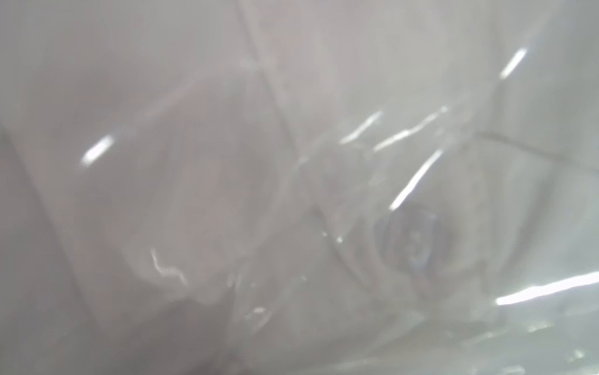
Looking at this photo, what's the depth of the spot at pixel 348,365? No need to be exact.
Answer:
About 4in
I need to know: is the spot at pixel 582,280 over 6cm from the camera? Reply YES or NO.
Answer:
YES
